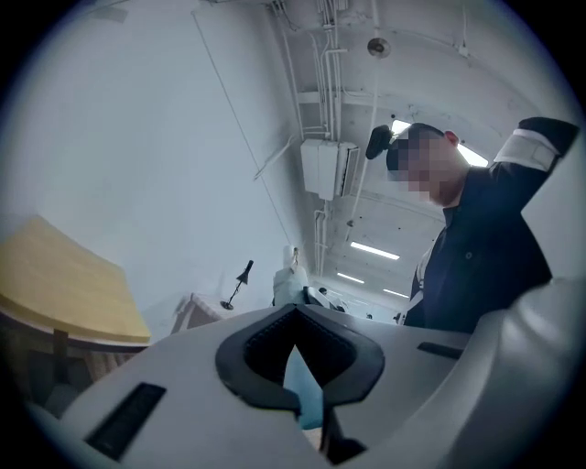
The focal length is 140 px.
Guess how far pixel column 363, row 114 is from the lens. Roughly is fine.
1.5 metres
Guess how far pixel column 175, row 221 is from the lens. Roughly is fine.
0.8 metres
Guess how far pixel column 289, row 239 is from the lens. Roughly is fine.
3.0 metres
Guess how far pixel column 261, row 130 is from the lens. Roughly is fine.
1.3 metres
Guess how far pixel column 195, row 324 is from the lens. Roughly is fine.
0.9 metres
